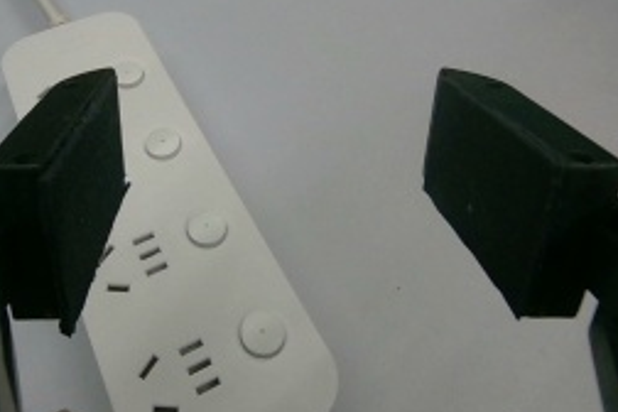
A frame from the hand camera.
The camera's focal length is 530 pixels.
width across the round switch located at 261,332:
14 millimeters
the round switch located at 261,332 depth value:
173 millimeters
